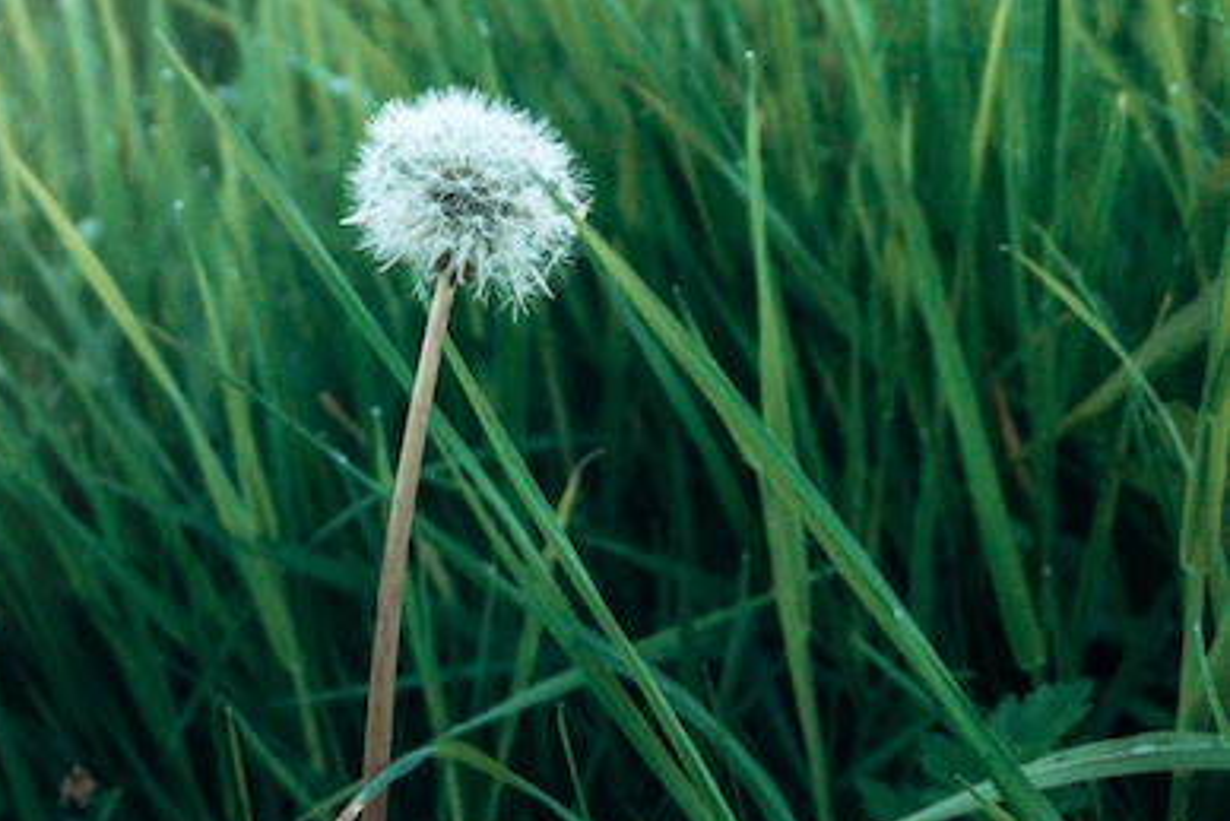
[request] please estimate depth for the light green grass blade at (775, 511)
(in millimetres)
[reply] It's 623 millimetres away.
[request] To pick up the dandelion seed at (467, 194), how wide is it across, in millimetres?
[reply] Something like 42 millimetres.
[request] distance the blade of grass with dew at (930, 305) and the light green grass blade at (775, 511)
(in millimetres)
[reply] They're about 55 millimetres apart.
